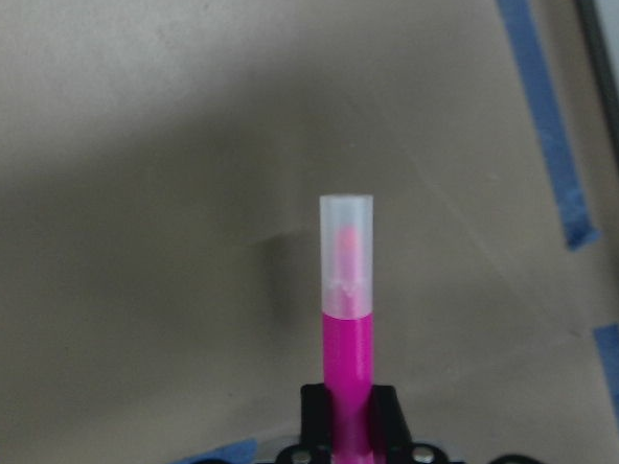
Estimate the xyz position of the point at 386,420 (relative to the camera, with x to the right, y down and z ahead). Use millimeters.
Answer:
(21, 52, 133)

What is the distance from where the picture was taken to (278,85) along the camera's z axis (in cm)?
15.1

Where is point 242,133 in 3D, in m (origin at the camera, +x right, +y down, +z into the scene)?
(-0.021, -0.031, 0.153)

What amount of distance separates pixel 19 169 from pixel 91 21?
5.2 centimetres

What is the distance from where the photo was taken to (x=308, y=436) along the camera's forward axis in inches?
4.88

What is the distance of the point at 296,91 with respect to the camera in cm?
15.1

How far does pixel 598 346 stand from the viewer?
162mm

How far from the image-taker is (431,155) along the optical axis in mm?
153

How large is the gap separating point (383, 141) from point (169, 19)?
7.6 cm

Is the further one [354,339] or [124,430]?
[124,430]

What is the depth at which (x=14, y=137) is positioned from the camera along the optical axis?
6.03 inches

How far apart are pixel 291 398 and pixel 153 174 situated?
0.089m

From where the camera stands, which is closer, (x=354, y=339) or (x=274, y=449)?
(x=354, y=339)

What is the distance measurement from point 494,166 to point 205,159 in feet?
0.299

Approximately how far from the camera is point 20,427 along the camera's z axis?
6.70 inches

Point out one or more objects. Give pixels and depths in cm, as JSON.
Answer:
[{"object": "pale cap", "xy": [346, 240], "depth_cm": 14.0}]

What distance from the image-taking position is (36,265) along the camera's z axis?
15.9 centimetres
